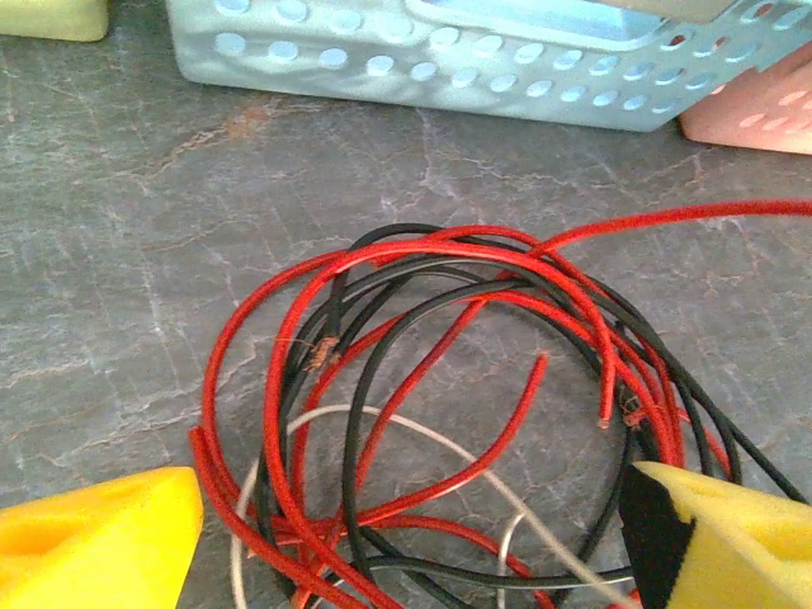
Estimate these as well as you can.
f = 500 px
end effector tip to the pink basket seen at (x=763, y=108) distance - 21 cm.
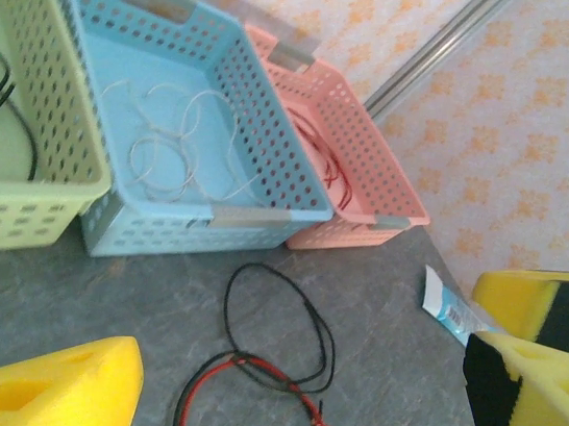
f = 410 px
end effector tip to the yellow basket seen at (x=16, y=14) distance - 40 cm.
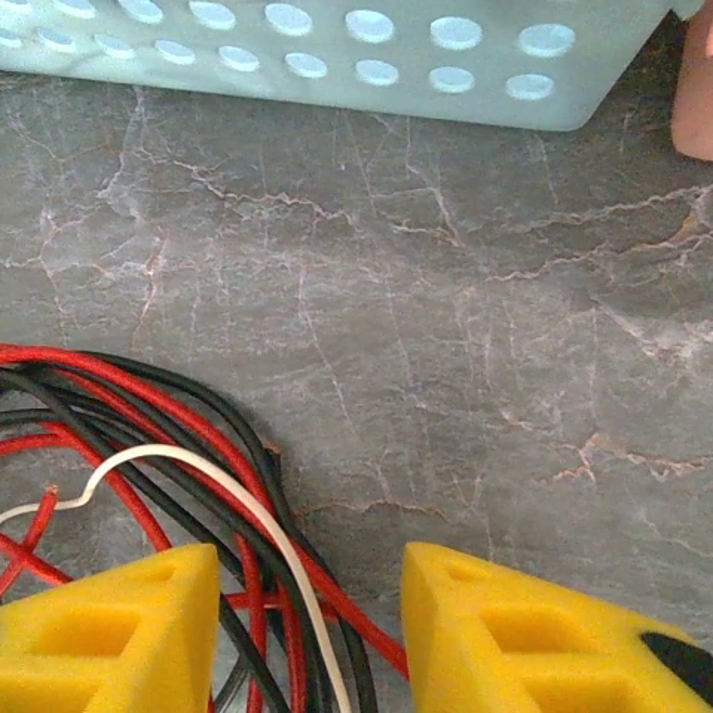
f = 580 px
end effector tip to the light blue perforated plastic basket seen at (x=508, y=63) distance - 9 cm.
